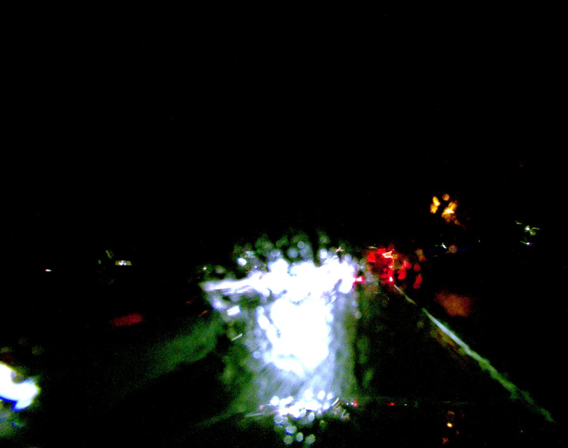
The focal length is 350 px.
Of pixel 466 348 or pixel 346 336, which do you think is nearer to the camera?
pixel 466 348

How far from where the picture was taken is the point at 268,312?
38.7ft

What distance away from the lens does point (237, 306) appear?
5956mm

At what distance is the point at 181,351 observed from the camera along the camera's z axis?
14.7ft

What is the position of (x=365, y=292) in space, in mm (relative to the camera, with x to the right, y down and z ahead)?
(3138, 2645, 13310)

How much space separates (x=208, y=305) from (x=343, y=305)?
8.53 metres

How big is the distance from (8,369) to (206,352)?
8.23 ft

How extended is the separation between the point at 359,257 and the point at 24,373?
1177cm

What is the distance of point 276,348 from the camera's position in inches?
261

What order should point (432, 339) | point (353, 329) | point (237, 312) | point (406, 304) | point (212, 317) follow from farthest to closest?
point (406, 304), point (353, 329), point (432, 339), point (237, 312), point (212, 317)

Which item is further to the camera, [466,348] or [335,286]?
[335,286]

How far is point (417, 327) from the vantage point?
7691 mm

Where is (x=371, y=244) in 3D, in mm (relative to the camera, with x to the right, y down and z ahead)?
(3385, 768, 13442)

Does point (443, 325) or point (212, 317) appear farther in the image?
point (443, 325)

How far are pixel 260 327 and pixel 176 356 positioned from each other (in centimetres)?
493

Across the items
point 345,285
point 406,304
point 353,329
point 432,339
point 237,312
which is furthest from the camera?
point 345,285

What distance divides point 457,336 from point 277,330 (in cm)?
420

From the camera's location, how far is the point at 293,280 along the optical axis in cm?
1802

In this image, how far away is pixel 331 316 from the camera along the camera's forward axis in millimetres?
10079

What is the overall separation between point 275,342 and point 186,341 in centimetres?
278

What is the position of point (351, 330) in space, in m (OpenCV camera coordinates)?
(1.51, 2.40, 7.77)

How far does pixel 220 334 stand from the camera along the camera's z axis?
5409mm

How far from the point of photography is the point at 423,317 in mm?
9108
